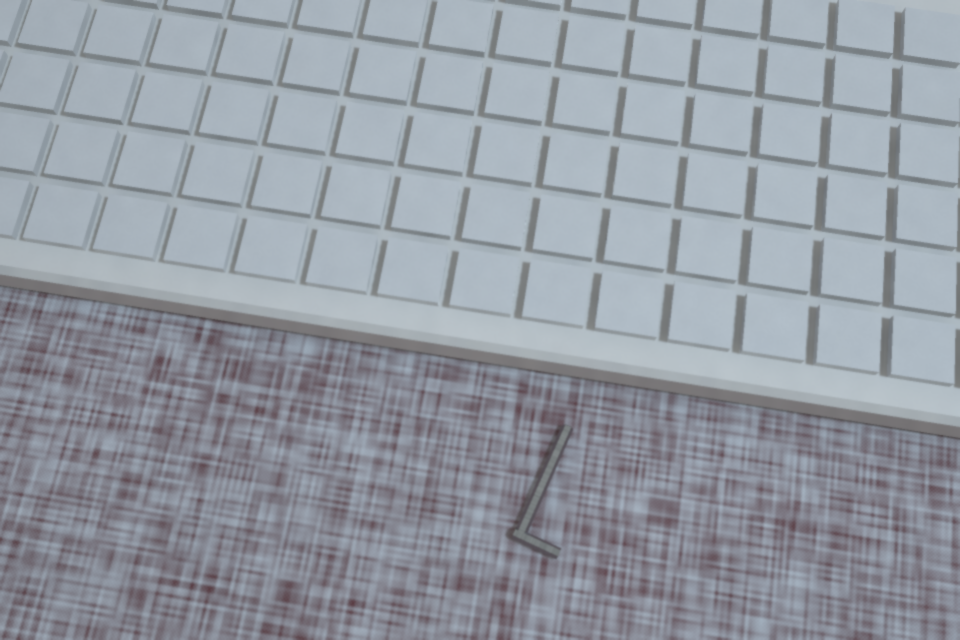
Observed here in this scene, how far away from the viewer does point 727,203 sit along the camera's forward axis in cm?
28.3

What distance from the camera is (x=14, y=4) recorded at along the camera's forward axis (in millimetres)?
300

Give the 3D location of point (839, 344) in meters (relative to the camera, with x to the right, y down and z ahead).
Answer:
(0.092, 0.006, 0.270)

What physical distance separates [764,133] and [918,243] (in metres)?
0.050

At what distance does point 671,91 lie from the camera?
293 millimetres

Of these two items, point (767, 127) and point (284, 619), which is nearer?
point (284, 619)

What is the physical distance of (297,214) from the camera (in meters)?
0.282

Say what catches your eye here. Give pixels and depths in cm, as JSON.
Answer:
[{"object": "hex key", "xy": [538, 497], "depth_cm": 27.1}]

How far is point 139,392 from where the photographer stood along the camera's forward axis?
0.282 m

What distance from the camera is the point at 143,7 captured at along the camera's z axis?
0.304 metres

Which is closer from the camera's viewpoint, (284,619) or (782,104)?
(284,619)

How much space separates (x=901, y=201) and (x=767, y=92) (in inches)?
1.85

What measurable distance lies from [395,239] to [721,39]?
11.0 centimetres

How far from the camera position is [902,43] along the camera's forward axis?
0.986 ft

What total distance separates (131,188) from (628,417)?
0.147m

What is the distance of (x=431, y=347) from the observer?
0.914 feet

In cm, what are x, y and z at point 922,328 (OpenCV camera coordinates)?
(11.4, 0.2, 27.2)
